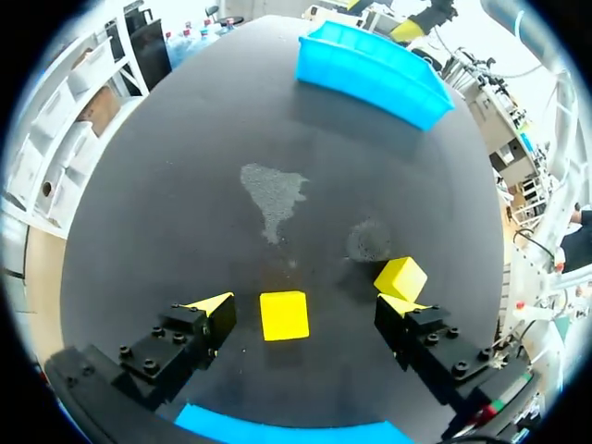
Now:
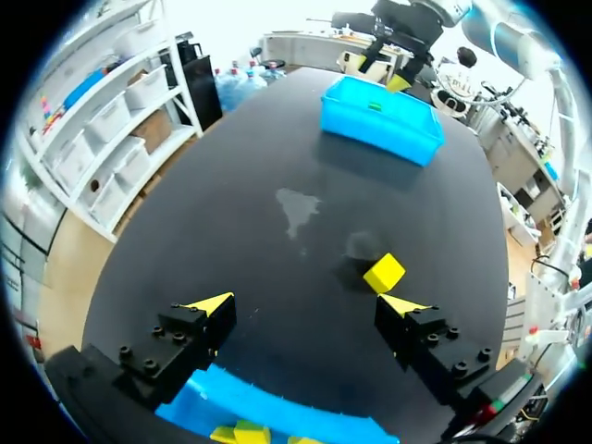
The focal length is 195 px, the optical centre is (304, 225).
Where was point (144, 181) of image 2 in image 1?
[94, 166]
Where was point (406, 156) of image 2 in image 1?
[404, 117]
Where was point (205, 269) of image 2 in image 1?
[164, 304]
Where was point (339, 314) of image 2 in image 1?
[348, 335]
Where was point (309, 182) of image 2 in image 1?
[287, 152]
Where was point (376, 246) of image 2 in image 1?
[385, 241]
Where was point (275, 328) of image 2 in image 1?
[273, 366]
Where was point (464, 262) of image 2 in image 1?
[469, 245]
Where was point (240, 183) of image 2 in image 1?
[187, 164]
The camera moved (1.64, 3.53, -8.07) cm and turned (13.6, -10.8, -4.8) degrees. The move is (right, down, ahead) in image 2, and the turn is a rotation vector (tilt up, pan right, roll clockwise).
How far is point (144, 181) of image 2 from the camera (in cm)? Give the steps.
Same point in image 1: (94, 166)
Lens distortion: too large to triangulate
Depth ≈ 102.2 cm
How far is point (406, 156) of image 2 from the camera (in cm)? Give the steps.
Same point in image 1: (404, 117)
Lens distortion: too large to triangulate
Depth ≈ 31.0 cm
